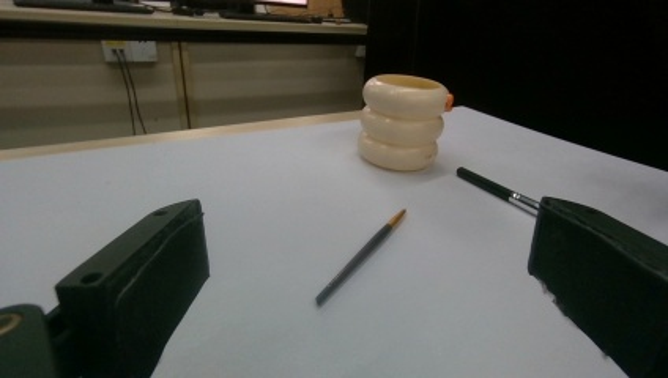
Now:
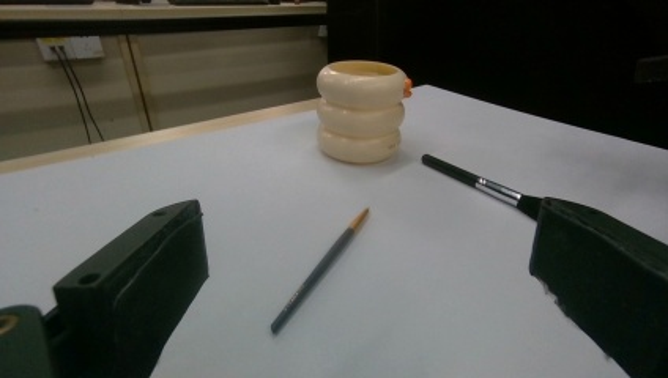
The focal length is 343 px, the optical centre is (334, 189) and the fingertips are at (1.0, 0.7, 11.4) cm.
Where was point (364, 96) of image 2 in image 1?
[407, 107]
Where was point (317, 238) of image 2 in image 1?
[356, 231]
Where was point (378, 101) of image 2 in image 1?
[420, 112]
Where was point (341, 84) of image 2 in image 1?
[386, 93]
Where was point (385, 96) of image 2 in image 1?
[427, 108]
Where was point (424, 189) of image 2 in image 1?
[458, 198]
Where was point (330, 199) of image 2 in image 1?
[368, 199]
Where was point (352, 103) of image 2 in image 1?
[395, 112]
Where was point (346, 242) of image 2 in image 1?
[384, 237]
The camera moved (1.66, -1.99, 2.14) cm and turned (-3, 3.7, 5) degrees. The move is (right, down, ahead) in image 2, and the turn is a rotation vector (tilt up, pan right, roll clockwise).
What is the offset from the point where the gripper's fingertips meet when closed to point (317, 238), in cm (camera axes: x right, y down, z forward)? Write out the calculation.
In image 1: (356, 231)
Lens distortion: small
With the camera's turn undone = (356, 231) rotated by (3, -3.7, -5) degrees = (337, 212)
Shift in y = 212 - 238 = -26 px
Pixels from centre = 212 - 189 = 23 px
Depth = (focal length × move down - pixels from centre × move ahead) / shift = (343 × (-1.99) - 23 × 2.14) / (-26) = (-682.57 - 49.22) / (-26) = -731.79 / (-26) = 28.1 cm
Right of the camera = (x - centre x) × depth / focal length = (317 - 334) × 28.1 / 343 = -1.4 cm
Down from the camera = (y - centre y) × depth / focal length = (238 - 189) × 28.1 / 343 = 4.0 cm
Offset = (right, down, depth) - fingertips = (-1.4, 4.0, 28.1) - (1.0, 0.7, 11.4) = (-2.4, 3.3, 16.7) cm
If I closed now, would that point be between the fingertips? no
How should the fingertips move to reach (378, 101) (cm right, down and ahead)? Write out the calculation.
In image 1: (420, 112)
Lens distortion: small
With the camera's turn undone = (420, 112) rotated by (3, -3.7, -5) degrees = (390, 88)
Shift in y = 88 - 101 = -13 px
Pixels from centre = 88 - 189 = -101 px
Depth = (focal length × move down - pixels from centre × move ahead) / shift = (343 × (-1.99) - (-101) × 2.14) / (-13) = (-682.57 - (-216.14)) / (-13) = -466.43 / (-13) = 35.9 cm
Right of the camera = (x - centre x) × depth / focal length = (378 - 334) × 35.9 / 343 = 4.6 cm
Down from the camera = (y - centre y) × depth / focal length = (101 - 189) × 35.9 / 343 = -9.2 cm
Offset = (right, down, depth) - fingertips = (4.6, -9.2, 35.9) - (1.0, 0.7, 11.4) = (3.6, -9.9, 24.5) cm
If I closed now, would that point be between the fingertips? no
